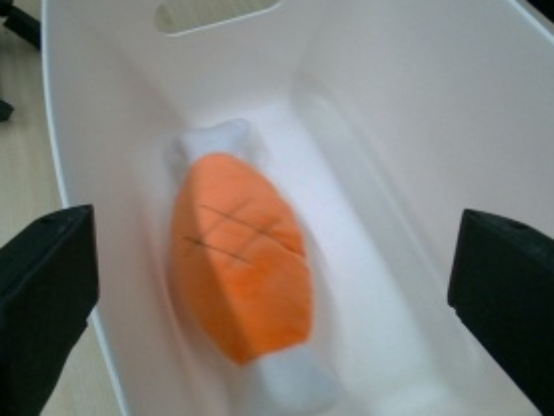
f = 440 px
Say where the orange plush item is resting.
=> It is lying in a white plastic bin.
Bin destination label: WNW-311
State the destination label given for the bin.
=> WNW-311
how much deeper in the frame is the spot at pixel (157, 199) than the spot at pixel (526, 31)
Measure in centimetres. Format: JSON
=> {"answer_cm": 9.4}
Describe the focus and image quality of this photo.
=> The image is soft and slightly blurry, with low detail.
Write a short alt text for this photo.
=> An orange plush toy with pale ends lies in a white bin, seen between two dark gripper fingers.
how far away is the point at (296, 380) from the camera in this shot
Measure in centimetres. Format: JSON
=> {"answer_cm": 22.6}
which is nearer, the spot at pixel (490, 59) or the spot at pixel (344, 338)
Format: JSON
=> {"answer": "spot at pixel (490, 59)"}
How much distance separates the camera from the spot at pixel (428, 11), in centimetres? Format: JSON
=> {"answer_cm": 24.7}
